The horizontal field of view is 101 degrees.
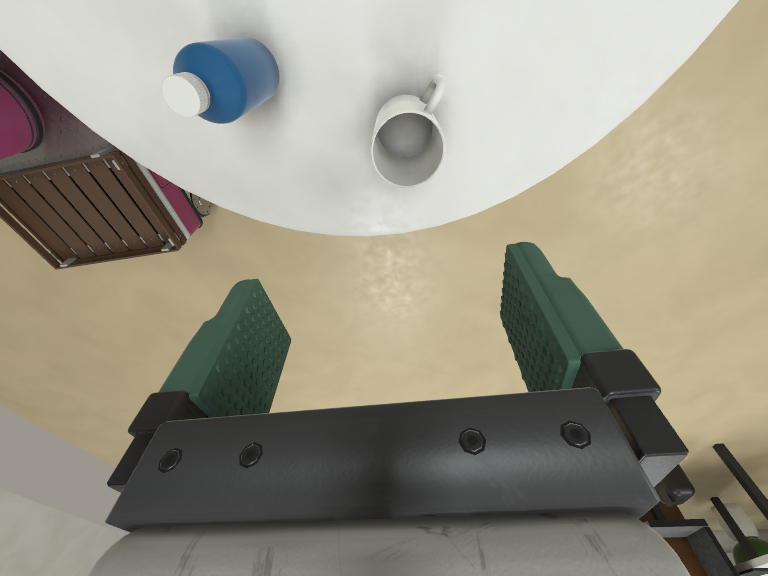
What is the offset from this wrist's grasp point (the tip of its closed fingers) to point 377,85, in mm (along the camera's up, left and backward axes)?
(277, 9, -293)

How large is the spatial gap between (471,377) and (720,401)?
1.813m

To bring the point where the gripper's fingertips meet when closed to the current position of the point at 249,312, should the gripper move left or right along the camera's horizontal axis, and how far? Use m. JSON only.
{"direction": "left", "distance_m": 0.049}

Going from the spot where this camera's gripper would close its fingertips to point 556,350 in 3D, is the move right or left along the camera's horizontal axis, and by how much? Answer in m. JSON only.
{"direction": "right", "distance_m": 0.044}

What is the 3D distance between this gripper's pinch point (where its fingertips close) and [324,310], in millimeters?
1610

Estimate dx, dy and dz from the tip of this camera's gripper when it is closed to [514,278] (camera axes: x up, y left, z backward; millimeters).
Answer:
(7, -45, 23)

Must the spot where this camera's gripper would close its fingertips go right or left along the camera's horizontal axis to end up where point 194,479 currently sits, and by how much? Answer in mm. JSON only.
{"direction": "left", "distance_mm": 37}

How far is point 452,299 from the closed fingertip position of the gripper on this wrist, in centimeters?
154.8

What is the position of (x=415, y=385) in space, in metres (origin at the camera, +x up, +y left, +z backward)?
(-0.667, -0.216, -2.157)

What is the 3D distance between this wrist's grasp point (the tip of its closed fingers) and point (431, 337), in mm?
1747

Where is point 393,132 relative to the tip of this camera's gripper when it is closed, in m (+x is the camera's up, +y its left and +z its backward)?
(0.231, -0.014, -0.329)

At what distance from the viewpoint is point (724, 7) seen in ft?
1.210

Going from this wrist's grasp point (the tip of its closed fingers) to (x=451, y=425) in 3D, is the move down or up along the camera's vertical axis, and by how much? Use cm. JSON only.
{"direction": "down", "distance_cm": 2.2}

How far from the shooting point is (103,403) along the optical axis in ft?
7.819

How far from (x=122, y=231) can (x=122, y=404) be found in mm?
1994

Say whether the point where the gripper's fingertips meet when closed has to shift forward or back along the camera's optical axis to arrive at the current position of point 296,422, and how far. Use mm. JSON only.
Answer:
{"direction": "back", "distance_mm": 65}

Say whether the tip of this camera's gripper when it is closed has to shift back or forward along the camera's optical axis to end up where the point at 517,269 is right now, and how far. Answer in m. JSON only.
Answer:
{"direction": "back", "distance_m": 0.027}

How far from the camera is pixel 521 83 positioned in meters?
0.420

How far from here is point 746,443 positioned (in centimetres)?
263.4

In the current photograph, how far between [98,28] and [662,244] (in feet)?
6.207
